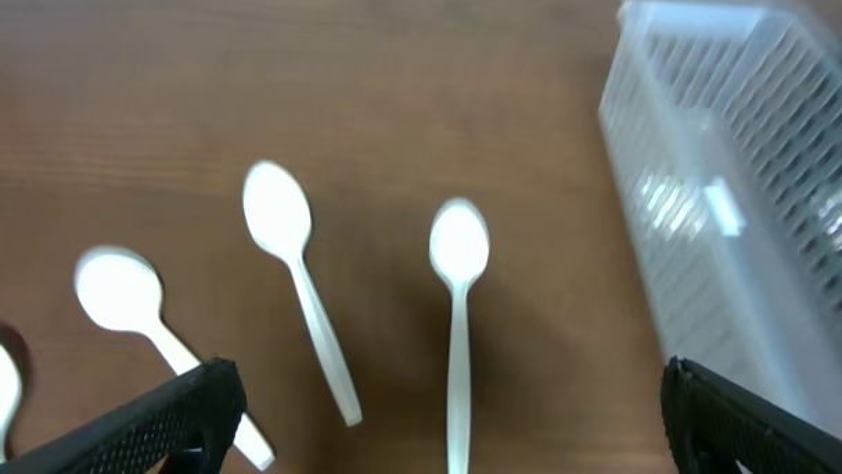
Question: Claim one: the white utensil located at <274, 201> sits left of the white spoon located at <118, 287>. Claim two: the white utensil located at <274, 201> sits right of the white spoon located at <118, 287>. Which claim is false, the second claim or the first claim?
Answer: The first claim

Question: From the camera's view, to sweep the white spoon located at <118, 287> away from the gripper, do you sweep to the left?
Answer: Yes

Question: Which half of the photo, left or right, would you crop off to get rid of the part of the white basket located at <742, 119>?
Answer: Right

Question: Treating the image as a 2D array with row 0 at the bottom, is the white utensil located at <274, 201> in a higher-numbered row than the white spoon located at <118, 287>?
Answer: Yes

